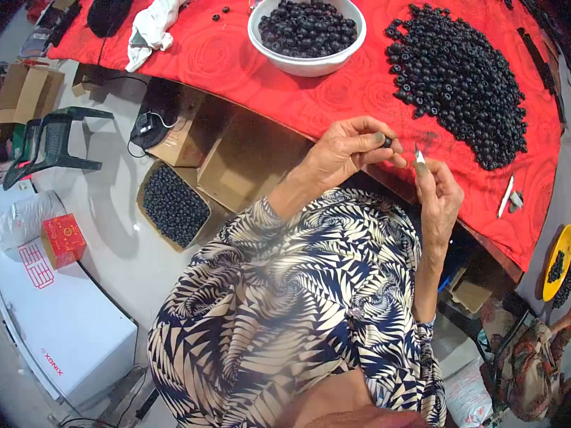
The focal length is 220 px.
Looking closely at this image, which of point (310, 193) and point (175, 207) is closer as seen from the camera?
point (310, 193)

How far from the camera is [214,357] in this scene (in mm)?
144

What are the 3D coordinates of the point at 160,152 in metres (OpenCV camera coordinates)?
(-0.424, -0.215, 0.643)

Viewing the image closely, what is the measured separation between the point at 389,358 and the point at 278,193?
254mm

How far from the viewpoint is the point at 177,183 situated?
2.238ft

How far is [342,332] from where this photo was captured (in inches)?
7.17

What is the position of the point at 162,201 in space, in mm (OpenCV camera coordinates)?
(-431, -48, 689)

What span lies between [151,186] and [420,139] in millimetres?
805

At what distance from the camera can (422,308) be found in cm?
29.9

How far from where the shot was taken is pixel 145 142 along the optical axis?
2.075ft

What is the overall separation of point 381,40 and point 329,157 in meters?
0.26

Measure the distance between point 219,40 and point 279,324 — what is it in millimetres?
458

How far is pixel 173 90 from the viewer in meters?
0.61

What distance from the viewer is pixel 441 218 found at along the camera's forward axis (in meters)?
0.22

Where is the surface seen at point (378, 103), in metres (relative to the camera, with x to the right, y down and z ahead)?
(0.146, -0.173, 0.290)

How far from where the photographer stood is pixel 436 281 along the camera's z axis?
0.27m

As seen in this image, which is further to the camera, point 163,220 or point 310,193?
point 163,220

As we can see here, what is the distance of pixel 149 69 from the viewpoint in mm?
317

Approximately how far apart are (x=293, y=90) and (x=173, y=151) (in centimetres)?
51.0

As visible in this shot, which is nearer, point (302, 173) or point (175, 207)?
point (302, 173)

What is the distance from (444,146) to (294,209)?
0.27m
